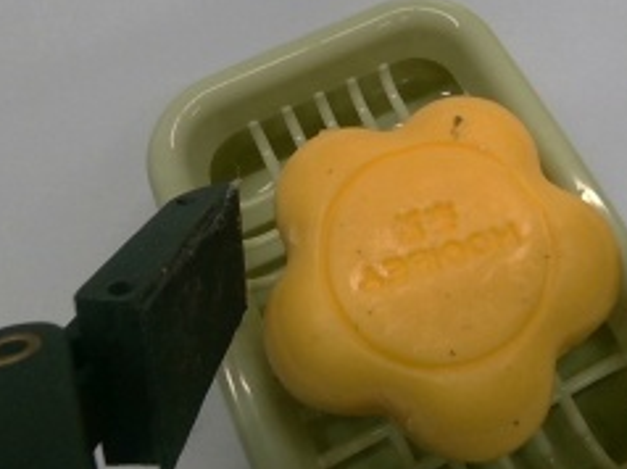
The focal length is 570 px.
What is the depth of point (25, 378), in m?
0.059
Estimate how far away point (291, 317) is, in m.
0.092
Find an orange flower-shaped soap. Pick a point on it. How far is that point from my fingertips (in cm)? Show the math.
Where the fingertips would meet: at (431, 222), depth ~ 11.4 cm
Orange flower-shaped soap: at (449, 280), depth ~ 9.2 cm
Forward = object depth - fingertip depth = 9.2 - 11.4 = -2.2 cm
Right of the fingertips ~ 0.1 cm
Down from the fingertips ~ 0.8 cm
Total distance = sqrt(forward**2 + right**2 + down**2) = sqrt((-2.2)**2 + 0.1**2 + 0.8**2) = 2.3 cm
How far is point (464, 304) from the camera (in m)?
0.091
